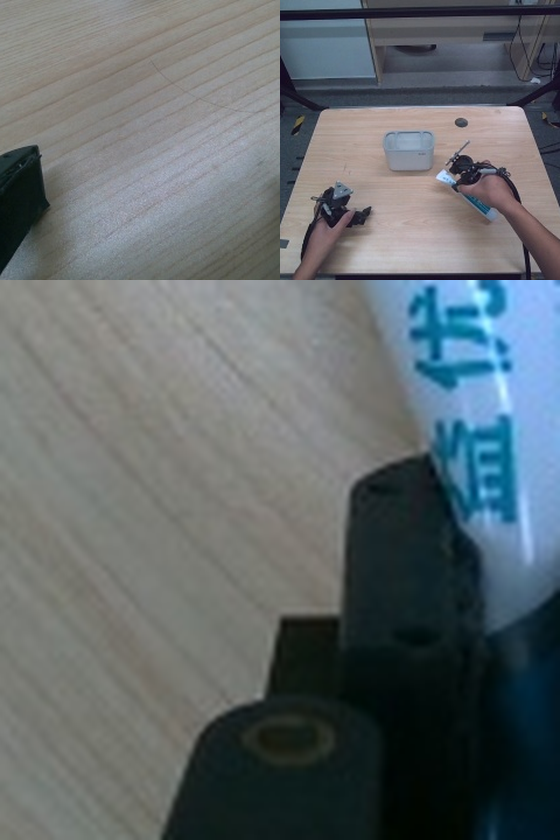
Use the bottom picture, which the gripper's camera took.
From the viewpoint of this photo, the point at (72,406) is 6.0 inches away.
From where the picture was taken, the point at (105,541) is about 6.0 inches away.
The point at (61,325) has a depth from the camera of 6.0 inches.
